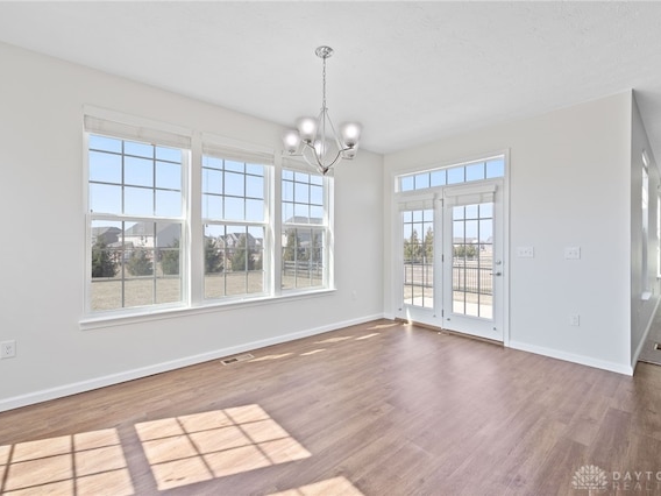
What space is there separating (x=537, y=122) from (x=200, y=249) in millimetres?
4106

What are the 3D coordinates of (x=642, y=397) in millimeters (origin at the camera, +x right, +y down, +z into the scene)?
(2575, 1232, 2708)

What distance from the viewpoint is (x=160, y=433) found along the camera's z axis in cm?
220

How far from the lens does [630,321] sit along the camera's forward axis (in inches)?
126

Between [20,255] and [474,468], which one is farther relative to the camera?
[20,255]

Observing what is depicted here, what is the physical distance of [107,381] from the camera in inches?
115

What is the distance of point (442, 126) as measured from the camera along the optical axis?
4.24 metres

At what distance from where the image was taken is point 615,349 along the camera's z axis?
329 cm

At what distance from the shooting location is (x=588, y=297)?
3.47 m

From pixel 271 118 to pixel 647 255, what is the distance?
5.41 metres

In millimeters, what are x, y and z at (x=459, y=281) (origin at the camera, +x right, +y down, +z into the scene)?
(1814, 468, 4628)

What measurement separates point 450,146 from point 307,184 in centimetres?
211

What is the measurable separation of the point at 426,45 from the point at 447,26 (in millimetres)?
235

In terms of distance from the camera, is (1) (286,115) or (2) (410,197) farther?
(2) (410,197)

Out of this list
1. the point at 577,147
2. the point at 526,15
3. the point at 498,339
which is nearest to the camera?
the point at 526,15

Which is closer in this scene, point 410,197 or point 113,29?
point 113,29

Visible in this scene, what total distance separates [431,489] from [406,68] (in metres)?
3.03

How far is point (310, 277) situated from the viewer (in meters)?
4.66

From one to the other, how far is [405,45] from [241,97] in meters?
1.75

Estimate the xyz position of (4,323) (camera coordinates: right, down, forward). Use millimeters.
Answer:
(-2492, 573, 2491)

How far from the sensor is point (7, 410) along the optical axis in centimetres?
250

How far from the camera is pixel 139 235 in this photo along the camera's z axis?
3.20 m

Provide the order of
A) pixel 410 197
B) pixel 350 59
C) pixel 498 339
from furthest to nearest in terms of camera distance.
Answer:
pixel 410 197 > pixel 498 339 > pixel 350 59
